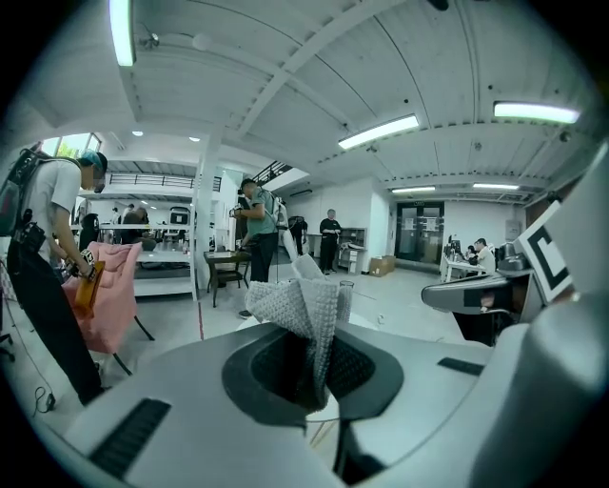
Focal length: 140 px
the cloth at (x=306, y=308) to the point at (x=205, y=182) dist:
2.69 metres.
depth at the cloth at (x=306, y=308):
0.08 metres.
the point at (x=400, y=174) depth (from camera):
3.24 metres.
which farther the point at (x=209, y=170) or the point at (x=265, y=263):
The point at (x=209, y=170).
